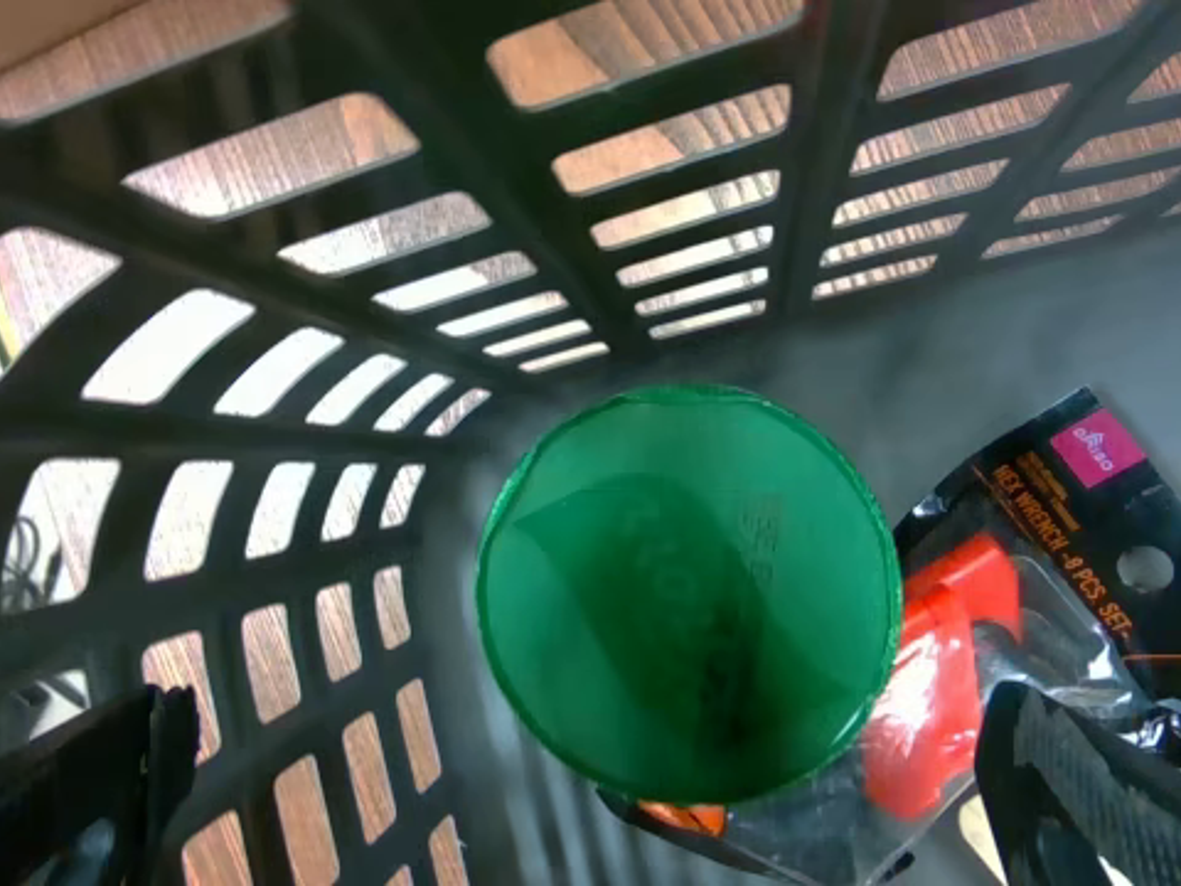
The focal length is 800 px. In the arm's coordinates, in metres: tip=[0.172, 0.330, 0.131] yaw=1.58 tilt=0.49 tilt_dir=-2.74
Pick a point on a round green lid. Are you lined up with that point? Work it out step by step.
Round green lid: pixel (692, 591)
Where the gripper would land: (619, 651)
Offset right in the image ≈ 0.012 m
Offset up in the image ≈ 0.010 m
Image right, in the arm's axes = (cos(yaw), sin(yaw)) = (cos(1.58), sin(1.58)) = (-0.009, 1.000)
Image up, in the arm's axes = (-sin(yaw), cos(yaw)) = (-1.000, -0.009)
Move = offset right · image right + offset up · image up = 0.012 · (-0.009, 1.000) + 0.010 · (-1.000, -0.009) = (-0.010, 0.012) m
Target = tip + move = (0.172, 0.330) + (-0.010, 0.012) = (0.162, 0.342) m
Distance to move = √((-0.010)² + 0.012²) = 0.016 m
Lined up (within 0.02 m)? 0.016 < 0.02, so yes
